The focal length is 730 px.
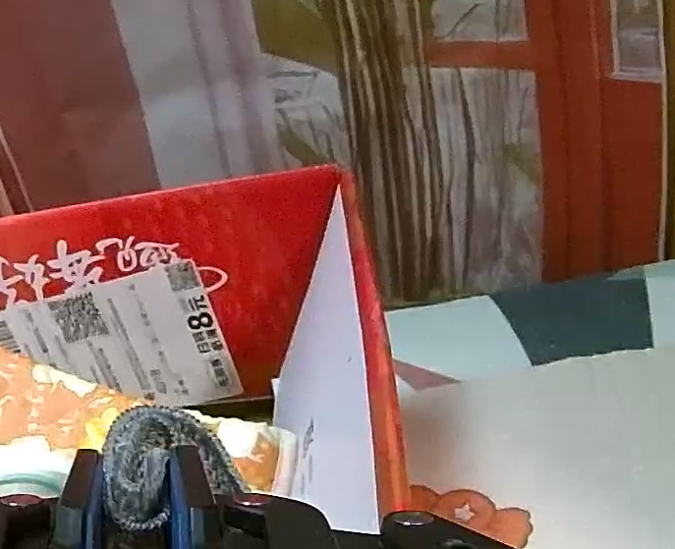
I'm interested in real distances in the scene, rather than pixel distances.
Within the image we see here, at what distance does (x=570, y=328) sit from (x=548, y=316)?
0.021 meters

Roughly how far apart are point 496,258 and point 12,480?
421 millimetres

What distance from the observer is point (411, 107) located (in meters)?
0.515

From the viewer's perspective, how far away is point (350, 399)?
0.208m

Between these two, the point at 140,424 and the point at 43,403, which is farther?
the point at 43,403

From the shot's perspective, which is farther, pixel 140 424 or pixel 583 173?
pixel 583 173

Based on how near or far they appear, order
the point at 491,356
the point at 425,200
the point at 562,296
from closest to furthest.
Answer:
the point at 491,356
the point at 562,296
the point at 425,200

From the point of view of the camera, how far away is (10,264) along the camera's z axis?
1.059 feet

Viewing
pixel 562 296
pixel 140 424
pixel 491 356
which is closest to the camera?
pixel 140 424

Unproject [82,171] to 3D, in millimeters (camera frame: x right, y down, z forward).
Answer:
(-192, -80, 529)

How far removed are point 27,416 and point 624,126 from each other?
46.1 cm

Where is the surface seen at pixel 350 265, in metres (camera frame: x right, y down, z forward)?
(0.004, -0.003, 0.250)

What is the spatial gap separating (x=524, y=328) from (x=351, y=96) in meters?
0.203

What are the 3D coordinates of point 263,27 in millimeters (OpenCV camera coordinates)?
(-45, -170, 483)

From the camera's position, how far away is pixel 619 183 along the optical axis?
21.20 inches

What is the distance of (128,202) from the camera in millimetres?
313

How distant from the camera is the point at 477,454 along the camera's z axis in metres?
0.335

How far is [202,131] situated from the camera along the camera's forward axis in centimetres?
51.9

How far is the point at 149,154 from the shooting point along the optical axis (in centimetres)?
52.7

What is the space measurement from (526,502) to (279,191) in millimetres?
173

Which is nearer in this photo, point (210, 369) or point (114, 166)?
point (210, 369)

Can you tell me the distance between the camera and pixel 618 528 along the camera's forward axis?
283 mm

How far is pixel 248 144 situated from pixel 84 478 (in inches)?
17.32
